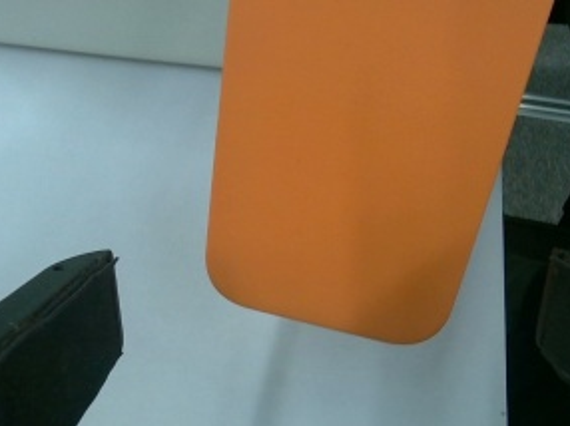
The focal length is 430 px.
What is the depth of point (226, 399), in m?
0.189
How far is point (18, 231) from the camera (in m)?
0.237
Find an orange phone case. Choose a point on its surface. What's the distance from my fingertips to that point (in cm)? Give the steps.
Where the fingertips would meet: at (320, 267), depth ≈ 11.4 cm
Orange phone case: at (371, 86), depth ≈ 9.4 cm
Ahead = object depth − fingertip depth = 9.4 − 11.4 = -2.0 cm
Right of the fingertips ≈ 1.0 cm
Down from the fingertips ≈ -4.1 cm
Distance = √(ahead² + right² + down²) = √((-2.0)² + 1.0² + (-4.1)²) = 4.7 cm
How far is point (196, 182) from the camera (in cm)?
25.2
